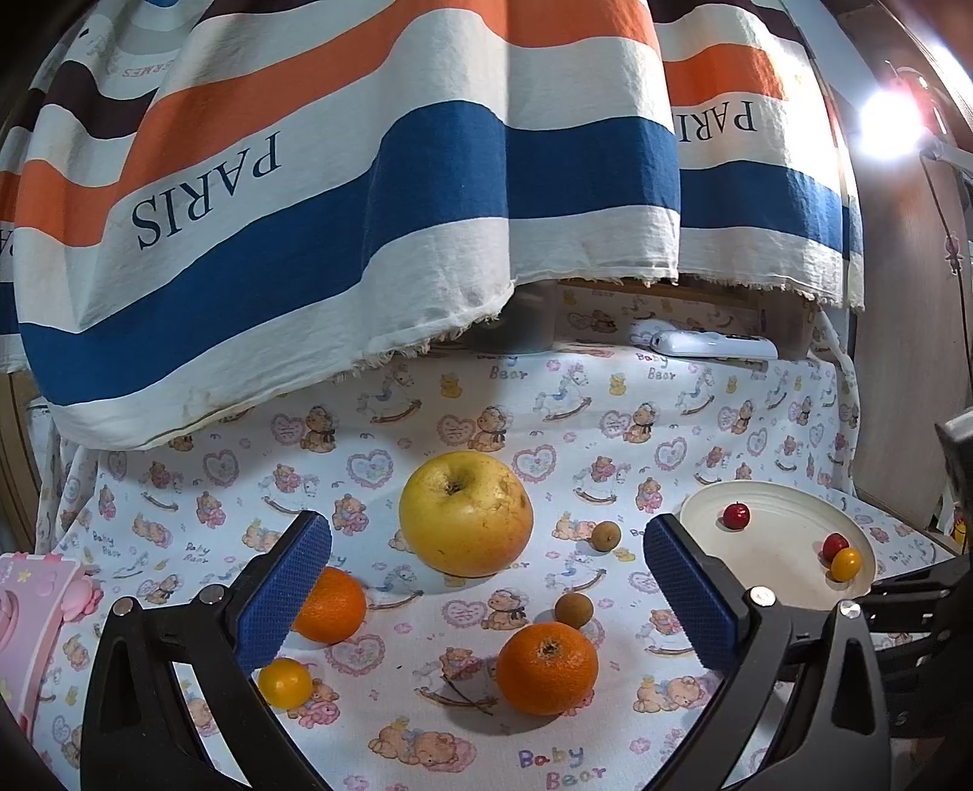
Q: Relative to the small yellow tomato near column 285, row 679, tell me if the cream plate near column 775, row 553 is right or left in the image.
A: Right
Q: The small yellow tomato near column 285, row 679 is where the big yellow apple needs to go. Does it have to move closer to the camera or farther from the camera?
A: Closer
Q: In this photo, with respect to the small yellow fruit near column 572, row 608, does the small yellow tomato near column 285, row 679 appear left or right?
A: Left
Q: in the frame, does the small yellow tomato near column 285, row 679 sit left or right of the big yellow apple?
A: Left
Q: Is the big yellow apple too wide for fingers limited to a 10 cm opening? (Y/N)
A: N
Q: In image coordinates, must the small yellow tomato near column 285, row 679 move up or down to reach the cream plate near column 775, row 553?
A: Up
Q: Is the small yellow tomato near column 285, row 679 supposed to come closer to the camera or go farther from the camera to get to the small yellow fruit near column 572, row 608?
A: Farther
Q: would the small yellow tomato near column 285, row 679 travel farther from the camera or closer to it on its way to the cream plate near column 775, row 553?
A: Farther
